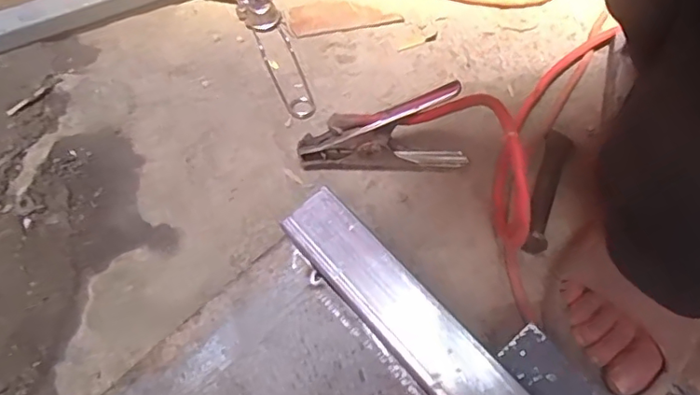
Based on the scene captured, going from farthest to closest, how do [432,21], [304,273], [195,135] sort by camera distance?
1. [432,21]
2. [195,135]
3. [304,273]

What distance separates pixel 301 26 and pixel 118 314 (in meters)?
0.375

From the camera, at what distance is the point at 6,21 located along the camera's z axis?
60.2cm

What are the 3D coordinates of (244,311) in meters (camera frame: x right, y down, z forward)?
(-0.081, 0.088, 0.435)

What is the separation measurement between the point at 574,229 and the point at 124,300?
406 millimetres

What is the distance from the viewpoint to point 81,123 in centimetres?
57.3

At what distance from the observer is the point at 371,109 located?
589 mm

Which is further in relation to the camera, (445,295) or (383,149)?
(383,149)

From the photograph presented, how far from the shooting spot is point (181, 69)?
0.626 meters

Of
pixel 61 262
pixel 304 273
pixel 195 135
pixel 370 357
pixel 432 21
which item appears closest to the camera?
pixel 370 357

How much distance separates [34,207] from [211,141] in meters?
0.164

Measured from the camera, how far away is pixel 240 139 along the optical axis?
1.861ft

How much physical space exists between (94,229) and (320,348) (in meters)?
0.247

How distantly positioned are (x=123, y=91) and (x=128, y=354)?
286mm

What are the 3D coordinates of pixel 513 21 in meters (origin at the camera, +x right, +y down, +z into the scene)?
(0.201, -0.216, 0.650)

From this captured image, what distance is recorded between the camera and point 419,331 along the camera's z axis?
1.276 feet

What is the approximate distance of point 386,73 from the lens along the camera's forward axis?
61.2cm

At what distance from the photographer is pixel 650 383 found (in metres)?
0.405

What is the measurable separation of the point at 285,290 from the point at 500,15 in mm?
437

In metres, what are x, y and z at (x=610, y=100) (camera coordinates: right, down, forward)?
(0.276, -0.103, 0.554)

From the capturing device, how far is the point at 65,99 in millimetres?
583

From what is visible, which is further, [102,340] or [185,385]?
[102,340]

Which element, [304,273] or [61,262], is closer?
[304,273]
